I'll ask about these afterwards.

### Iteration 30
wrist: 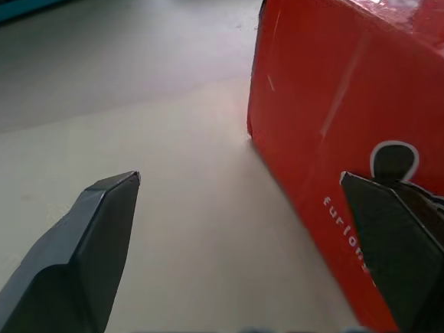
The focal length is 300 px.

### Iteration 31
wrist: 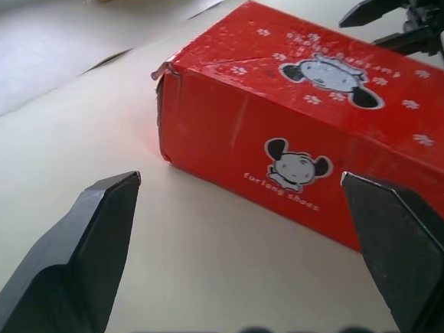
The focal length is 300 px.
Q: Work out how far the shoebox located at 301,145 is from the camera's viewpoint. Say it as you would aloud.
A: eighteen centimetres
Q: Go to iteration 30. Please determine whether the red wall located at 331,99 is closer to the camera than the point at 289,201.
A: yes
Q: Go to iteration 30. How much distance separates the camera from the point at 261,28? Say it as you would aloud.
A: thirteen centimetres
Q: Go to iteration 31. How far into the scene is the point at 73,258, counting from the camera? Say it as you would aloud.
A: six centimetres
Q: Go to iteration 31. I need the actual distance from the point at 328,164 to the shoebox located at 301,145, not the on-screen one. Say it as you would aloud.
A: two centimetres
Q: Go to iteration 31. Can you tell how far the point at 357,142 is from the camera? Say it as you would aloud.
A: seventeen centimetres
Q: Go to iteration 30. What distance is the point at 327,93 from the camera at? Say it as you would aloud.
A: ten centimetres
